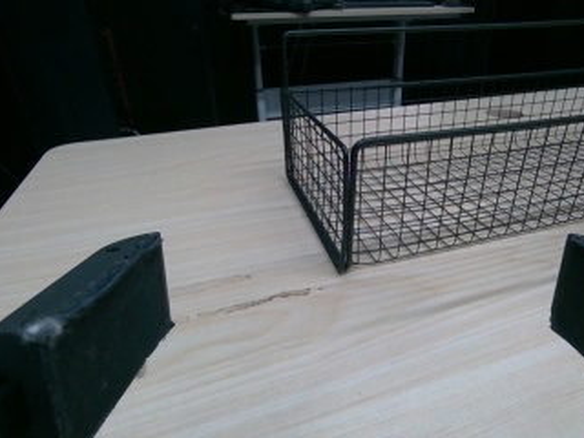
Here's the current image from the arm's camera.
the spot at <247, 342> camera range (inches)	8
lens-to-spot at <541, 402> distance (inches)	6
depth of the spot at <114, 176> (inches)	15
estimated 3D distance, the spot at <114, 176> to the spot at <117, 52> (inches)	56
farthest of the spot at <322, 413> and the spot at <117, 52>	spot at <117, 52>
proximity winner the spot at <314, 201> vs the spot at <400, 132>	spot at <314, 201>
